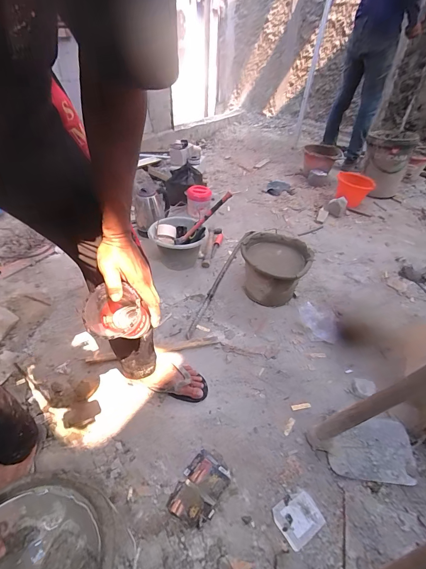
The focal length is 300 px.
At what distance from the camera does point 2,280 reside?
1227mm

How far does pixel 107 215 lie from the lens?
1.561 feet

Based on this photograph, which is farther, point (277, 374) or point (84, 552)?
point (277, 374)

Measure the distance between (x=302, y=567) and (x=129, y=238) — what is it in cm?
75.8

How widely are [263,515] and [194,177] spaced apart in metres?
1.573

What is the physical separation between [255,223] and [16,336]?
1226 mm

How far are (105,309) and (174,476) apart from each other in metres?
0.497

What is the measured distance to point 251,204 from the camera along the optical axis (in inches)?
74.43

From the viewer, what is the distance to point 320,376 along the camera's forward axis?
3.176 feet

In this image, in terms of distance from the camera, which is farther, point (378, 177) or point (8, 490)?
point (378, 177)

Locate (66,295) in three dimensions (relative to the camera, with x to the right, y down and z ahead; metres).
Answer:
(-0.593, 0.044, 1.224)

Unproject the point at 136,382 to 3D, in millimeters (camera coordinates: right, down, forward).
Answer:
(-234, 299, 913)

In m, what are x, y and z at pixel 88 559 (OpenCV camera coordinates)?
(-0.201, 0.445, 0.476)

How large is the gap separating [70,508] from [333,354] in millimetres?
854

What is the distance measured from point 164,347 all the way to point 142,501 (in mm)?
449

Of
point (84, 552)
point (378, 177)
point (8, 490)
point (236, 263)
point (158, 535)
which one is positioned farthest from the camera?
point (378, 177)

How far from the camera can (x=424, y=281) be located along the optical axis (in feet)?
4.450

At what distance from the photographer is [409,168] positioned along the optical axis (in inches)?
85.12

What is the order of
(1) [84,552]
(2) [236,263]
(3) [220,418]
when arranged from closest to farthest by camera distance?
(1) [84,552]
(3) [220,418]
(2) [236,263]

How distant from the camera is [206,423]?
842mm

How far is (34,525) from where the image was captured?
0.512 metres

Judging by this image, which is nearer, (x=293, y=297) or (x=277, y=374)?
(x=277, y=374)

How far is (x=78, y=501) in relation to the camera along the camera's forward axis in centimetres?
54.3
